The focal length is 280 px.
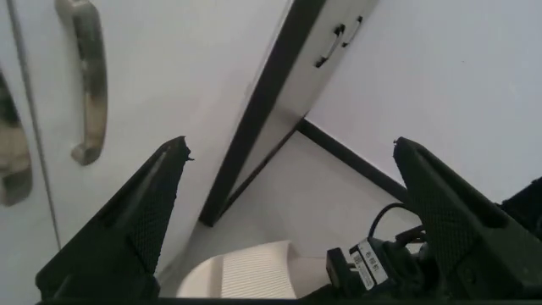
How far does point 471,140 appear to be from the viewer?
1028 mm

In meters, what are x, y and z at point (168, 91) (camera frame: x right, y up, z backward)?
(-0.098, 0.065, -0.273)

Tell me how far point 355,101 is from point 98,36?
103.6 centimetres

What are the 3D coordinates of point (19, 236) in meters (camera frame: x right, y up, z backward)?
(-0.162, -0.051, -0.179)

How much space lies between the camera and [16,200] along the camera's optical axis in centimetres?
16.4

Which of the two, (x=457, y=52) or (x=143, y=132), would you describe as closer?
(x=143, y=132)

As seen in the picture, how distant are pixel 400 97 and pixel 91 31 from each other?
3.632ft

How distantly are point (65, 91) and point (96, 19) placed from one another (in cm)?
4.7

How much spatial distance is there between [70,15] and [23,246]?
153mm

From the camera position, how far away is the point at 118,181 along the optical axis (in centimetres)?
25.6

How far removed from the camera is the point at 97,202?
0.794 feet

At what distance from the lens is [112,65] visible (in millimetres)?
190

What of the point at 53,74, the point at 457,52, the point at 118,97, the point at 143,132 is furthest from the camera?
the point at 457,52

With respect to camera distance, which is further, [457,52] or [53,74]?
[457,52]

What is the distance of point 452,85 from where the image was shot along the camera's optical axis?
3.405ft

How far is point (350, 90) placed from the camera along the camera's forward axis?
1.07 m

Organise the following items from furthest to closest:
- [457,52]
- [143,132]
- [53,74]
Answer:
[457,52] > [143,132] > [53,74]

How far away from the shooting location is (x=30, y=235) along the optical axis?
0.19 m

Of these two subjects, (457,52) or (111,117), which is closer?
(111,117)

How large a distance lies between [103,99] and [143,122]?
62 mm

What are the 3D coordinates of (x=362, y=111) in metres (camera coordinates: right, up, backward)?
(0.377, 0.184, -1.102)

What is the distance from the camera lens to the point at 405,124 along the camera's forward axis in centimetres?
114.4

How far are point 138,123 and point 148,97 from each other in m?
0.03
